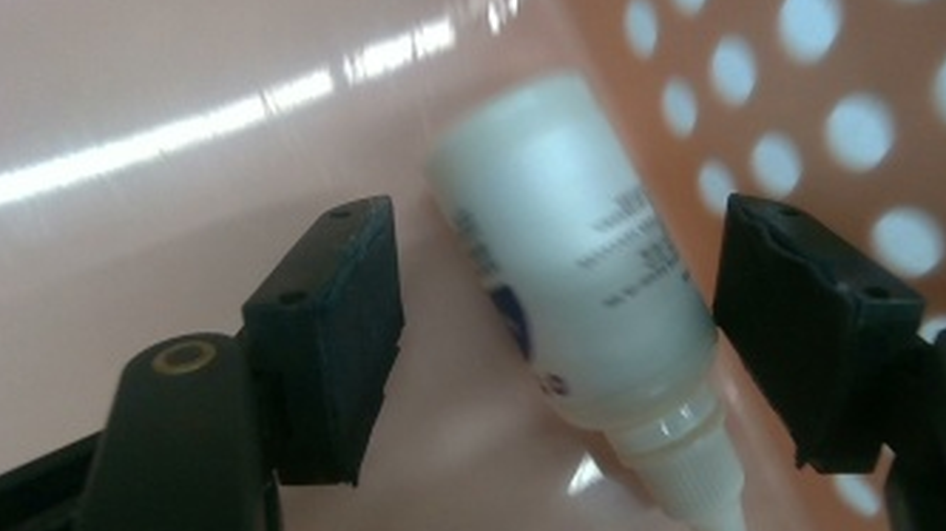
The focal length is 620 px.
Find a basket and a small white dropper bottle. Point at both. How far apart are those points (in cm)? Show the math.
Basket: at (921, 69), depth ~ 6.7 cm
Small white dropper bottle: at (580, 282), depth ~ 9.3 cm
Gap across the image ~ 4.2 cm
Depth gap = 9.3 - 6.7 = 2.6 cm
Straight-line distance = sqrt(gap across the image**2 + depth gap**2) = sqrt(4.2**2 + 2.6**2) = 4.9 cm
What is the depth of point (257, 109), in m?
0.109
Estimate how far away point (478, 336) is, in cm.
11.7
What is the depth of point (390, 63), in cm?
11.5
